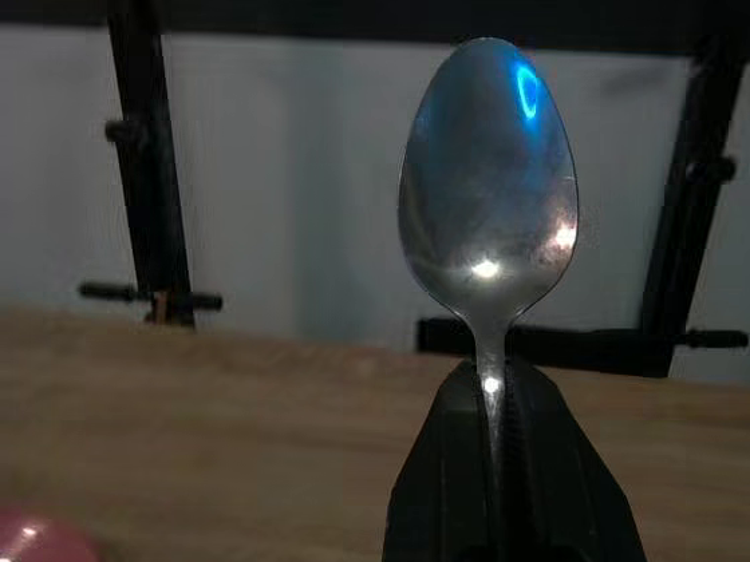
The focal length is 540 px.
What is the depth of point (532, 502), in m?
0.069
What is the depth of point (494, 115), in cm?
11.9
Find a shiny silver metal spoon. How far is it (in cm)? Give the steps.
Location: (489, 218)
Endpoints: (413, 272), (563, 272)
Apparent size = 563 - 413 = 150 px
Physical size ≈ 3.2 cm
Distance from the camera = focal length · physical size / apparent size = 540 · 3.2 / 150 = 11.5 cm
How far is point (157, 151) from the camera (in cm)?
82.6
